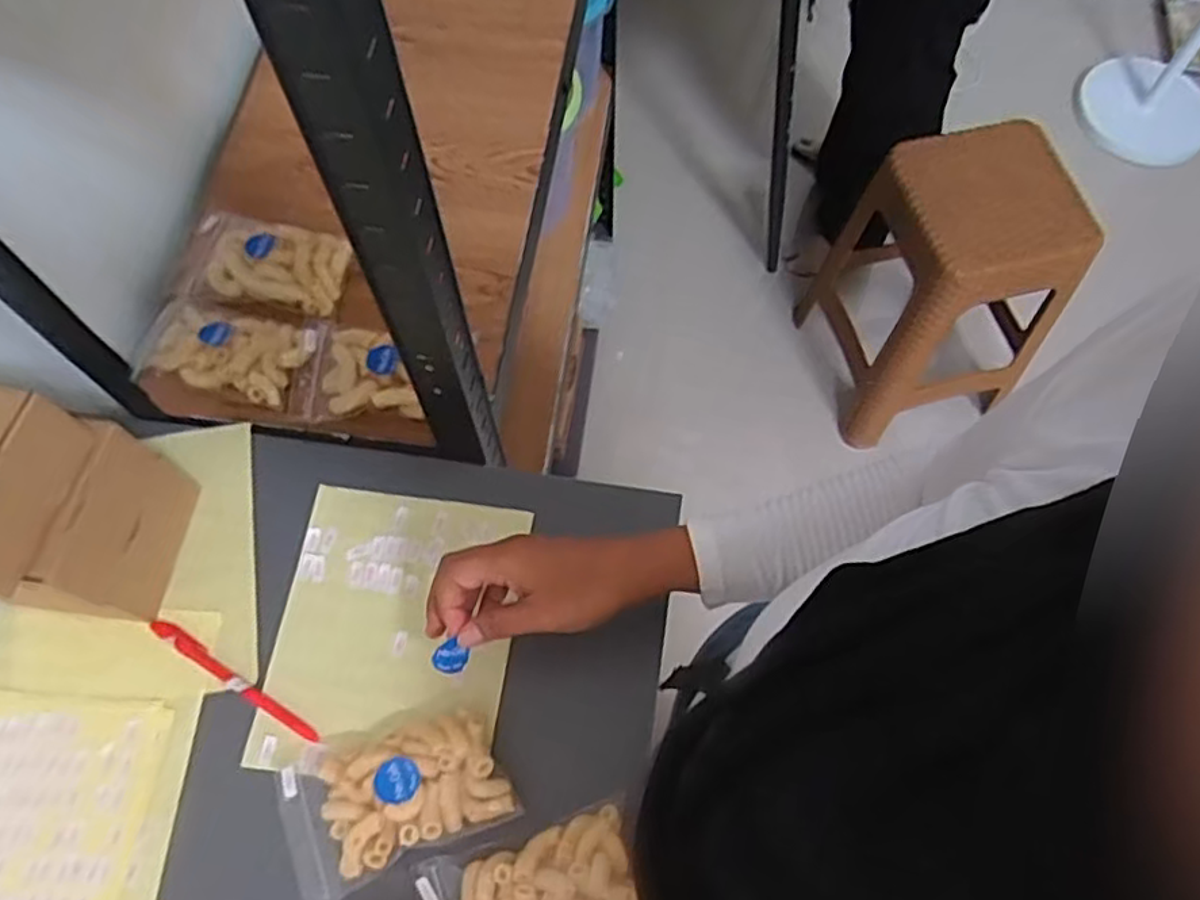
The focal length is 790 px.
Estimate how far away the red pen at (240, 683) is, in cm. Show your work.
Opposite edges: (153, 620), (317, 743)
Physical size parallel to the image plane ≈ 14.1 cm
Size in pixels = √((317 - 153)² + (743 - 620)²) = 205 px
Depth = focal length · physical size / size in pixels = 790 · 14.1 / 205 = 54.3 cm
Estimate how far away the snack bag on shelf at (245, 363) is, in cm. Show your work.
Opposite edges: (152, 342), (306, 369)
Physical size parallel to the image plane ≈ 12.5 cm
Size in pixels = √((306 - 152)² + (369 - 342)²) = 156 px
Depth = focal length · physical size / size in pixels = 790 · 12.5 / 156 = 63.3 cm
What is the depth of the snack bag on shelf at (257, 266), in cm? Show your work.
Opposite edges: (189, 252), (346, 280)
Physical size parallel to the image plane ≈ 13.5 cm
Size in pixels = √((346 - 189)² + (280 - 252)²) = 159 px
Depth = focal length · physical size / size in pixels = 790 · 13.5 / 159 = 67.1 cm
